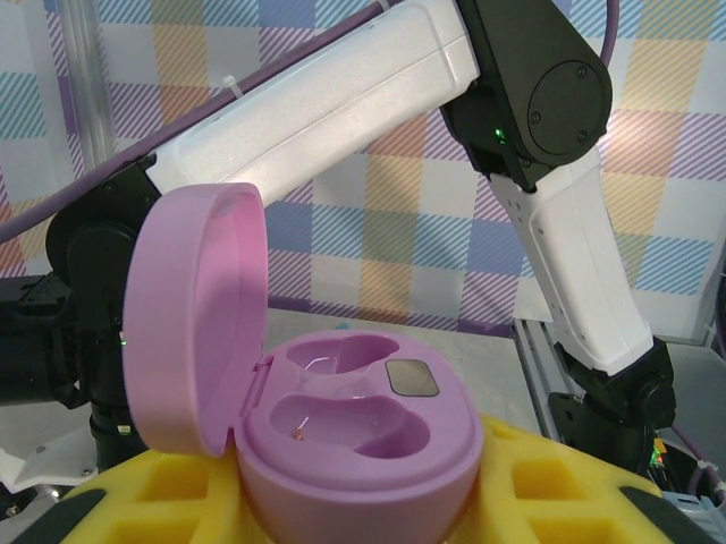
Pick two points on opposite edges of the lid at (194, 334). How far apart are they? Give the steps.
True span ~ 3.7 cm
Edge pixels: (191, 454), (198, 185)
Span in pixels = sqrt((198 - 191)**2 + (454 - 185)**2) = 269 px
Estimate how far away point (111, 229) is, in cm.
20.8
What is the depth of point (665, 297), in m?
0.694
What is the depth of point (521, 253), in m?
0.712
